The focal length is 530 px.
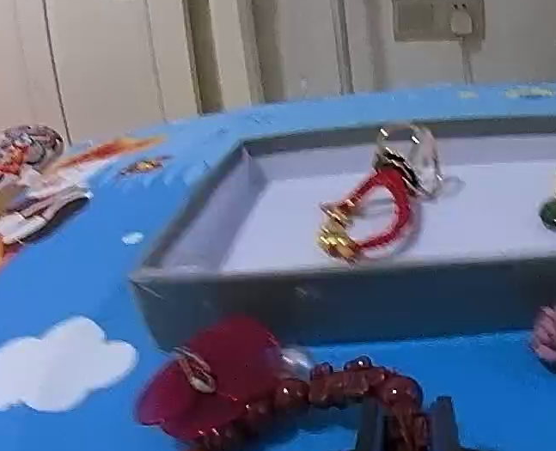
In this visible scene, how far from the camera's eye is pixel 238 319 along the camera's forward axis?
0.17 metres

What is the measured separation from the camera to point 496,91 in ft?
1.63

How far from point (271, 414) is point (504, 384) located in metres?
0.07

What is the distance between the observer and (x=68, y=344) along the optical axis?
8.73 inches

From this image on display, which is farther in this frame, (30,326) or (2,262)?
(2,262)

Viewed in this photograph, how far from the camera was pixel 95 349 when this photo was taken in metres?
0.21

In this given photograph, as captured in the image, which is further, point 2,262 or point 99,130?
point 99,130

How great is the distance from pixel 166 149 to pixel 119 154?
0.162 feet

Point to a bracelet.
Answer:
[272, 434]

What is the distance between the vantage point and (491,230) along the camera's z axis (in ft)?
0.77

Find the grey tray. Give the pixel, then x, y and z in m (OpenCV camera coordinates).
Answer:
[479,287], at (0.065, 0.020, 0.162)

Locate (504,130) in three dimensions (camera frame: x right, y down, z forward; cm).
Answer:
(13.5, -6.1, 30.1)

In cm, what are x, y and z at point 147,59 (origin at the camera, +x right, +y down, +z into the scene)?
(-27.5, -33.3, 101.9)

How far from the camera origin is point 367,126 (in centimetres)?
31.9

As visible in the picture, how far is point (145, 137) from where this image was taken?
20.71 inches

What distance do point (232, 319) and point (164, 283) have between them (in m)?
0.03

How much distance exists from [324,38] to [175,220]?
845 millimetres

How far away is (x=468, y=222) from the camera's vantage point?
245mm

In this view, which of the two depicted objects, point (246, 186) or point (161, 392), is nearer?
point (161, 392)
